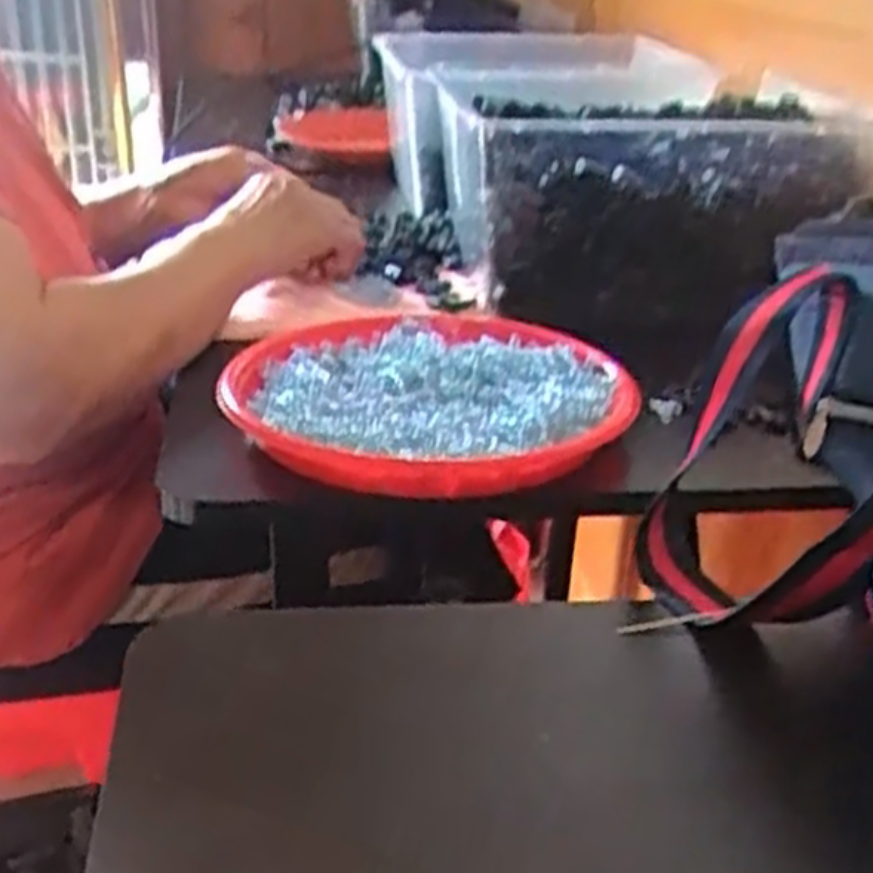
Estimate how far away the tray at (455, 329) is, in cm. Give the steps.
Edges: (215, 403), (641, 403)
Real size ≈ 25.9 cm
Size in the image = 641 - 215 = 426 px
Focal length ≈ 1180 px
Depth = focal length × real size / size in the image = 1180 × 25.9 / 426 = 71.7 cm
